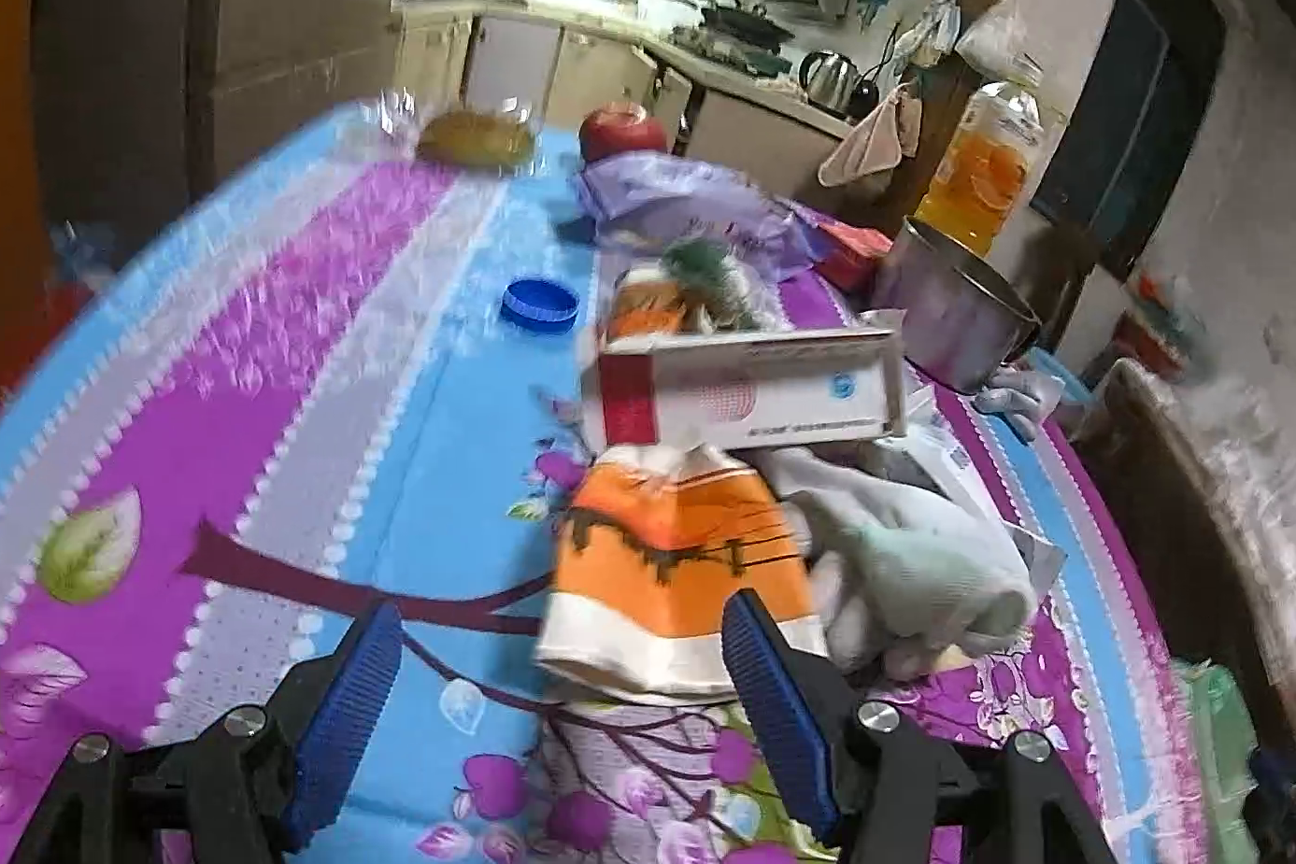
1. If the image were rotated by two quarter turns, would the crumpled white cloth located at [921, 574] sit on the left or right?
Left
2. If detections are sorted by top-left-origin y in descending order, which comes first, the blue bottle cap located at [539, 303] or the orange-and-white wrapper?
The orange-and-white wrapper
